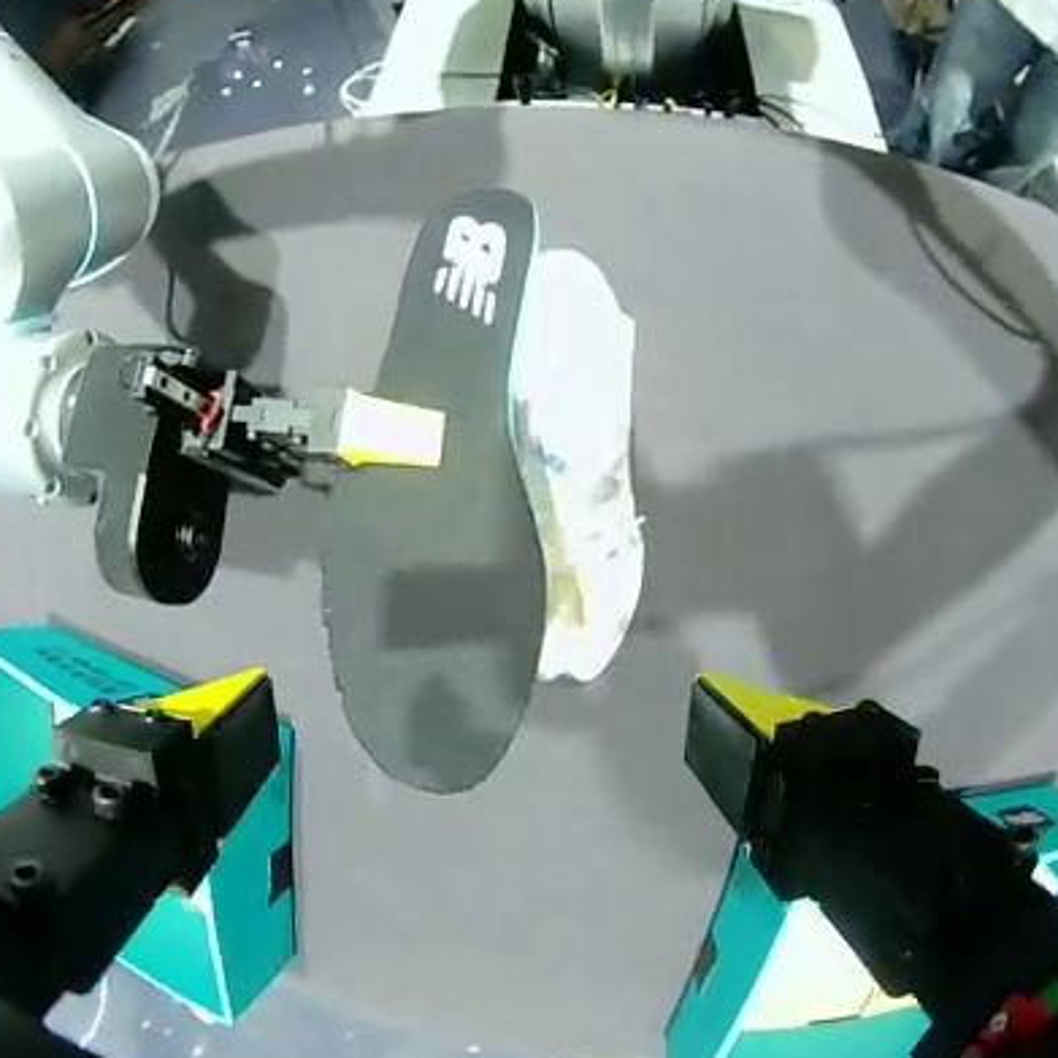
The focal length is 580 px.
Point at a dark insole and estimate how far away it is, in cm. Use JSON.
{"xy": [434, 580], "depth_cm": 21.1}
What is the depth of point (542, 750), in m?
0.413
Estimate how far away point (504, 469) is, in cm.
21.6
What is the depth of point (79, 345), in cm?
23.7
